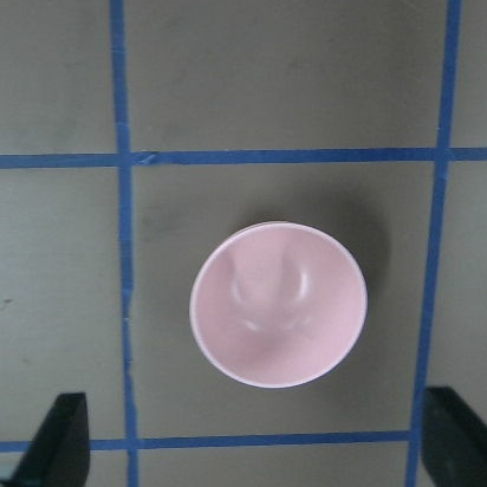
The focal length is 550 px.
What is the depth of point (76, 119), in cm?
39.7
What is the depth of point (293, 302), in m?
0.429
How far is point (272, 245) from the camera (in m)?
0.420
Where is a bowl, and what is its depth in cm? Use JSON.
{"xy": [277, 300], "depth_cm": 43.0}
